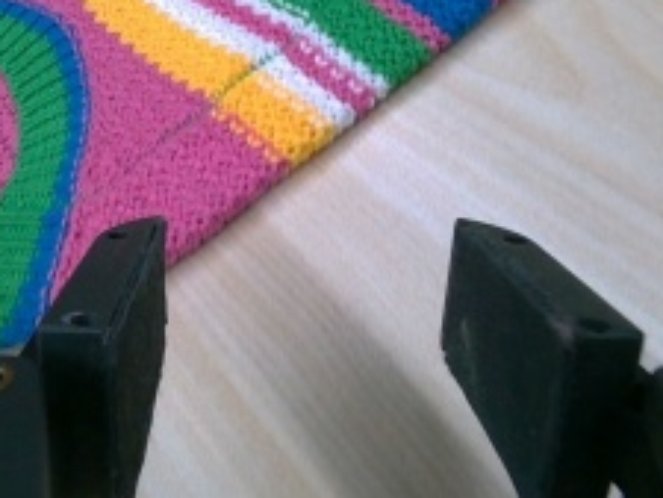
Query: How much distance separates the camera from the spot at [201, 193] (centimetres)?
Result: 15.1 cm
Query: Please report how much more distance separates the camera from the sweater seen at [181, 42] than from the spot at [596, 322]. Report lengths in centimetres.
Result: 9.7 cm
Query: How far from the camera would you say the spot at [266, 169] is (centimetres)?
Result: 15.2 cm
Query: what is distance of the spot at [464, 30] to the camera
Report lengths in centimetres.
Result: 16.5 cm
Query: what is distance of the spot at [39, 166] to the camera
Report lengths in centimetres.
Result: 16.0 cm
